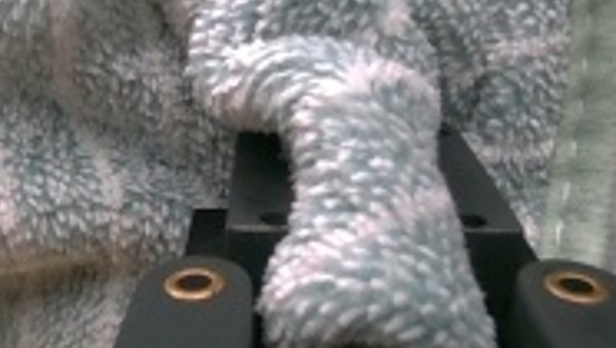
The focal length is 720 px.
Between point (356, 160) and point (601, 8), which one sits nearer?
point (356, 160)

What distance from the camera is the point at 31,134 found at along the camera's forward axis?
9.6 centimetres

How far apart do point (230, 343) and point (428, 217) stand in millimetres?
26

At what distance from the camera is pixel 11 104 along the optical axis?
0.313 feet

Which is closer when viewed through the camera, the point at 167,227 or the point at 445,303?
the point at 445,303

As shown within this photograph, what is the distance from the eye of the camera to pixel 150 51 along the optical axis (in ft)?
0.32

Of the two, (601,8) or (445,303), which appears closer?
(445,303)

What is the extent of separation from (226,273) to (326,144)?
0.70 inches

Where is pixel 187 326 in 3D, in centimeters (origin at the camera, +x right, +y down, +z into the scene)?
(-1.1, 1.4, 6.6)

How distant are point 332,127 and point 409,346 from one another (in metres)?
0.03

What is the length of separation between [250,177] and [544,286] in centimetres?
3.5

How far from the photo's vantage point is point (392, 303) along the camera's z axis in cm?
7.0

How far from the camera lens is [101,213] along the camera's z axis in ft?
0.32

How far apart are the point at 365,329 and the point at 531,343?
16 mm

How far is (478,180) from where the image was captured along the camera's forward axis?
0.09 m

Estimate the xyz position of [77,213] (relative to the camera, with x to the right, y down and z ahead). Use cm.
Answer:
(-3.1, 0.5, 9.6)

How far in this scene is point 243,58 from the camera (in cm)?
8.5

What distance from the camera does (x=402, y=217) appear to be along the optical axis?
0.08 m

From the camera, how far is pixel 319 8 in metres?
0.09

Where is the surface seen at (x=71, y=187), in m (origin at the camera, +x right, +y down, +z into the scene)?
(-0.032, 0.002, 0.096)
